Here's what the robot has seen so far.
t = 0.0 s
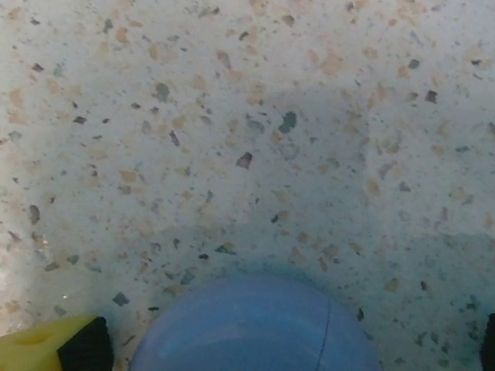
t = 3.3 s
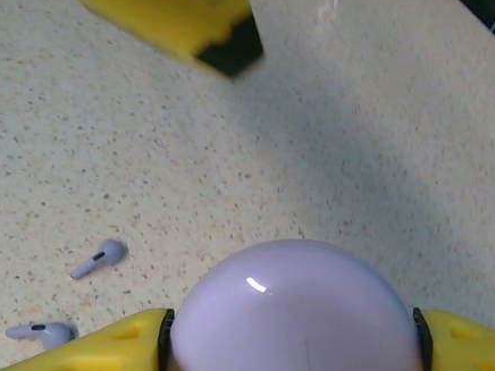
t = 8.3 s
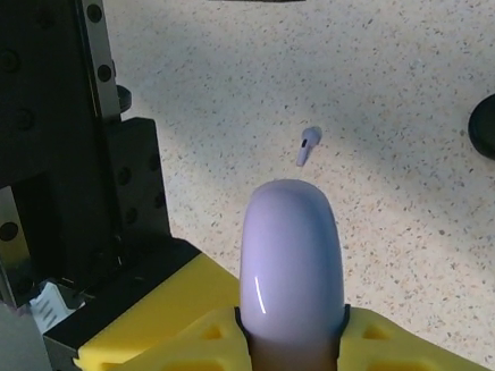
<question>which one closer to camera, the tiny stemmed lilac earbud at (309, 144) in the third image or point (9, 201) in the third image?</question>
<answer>point (9, 201) in the third image</answer>
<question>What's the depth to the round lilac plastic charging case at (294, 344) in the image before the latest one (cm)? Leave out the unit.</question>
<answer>7.4</answer>
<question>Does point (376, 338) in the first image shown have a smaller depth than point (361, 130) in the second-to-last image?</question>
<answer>Yes.</answer>
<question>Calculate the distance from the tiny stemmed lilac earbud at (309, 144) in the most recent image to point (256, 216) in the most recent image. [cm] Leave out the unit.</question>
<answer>28.5</answer>
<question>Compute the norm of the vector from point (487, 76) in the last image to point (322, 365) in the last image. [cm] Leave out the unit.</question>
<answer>30.4</answer>
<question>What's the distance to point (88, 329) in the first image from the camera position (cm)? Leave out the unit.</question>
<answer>8.9</answer>
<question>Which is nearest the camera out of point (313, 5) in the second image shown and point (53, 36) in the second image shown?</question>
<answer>point (53, 36) in the second image shown</answer>
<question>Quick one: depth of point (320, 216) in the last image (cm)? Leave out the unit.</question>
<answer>8.6</answer>
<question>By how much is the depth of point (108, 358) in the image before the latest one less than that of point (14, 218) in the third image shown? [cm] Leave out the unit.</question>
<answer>6.4</answer>
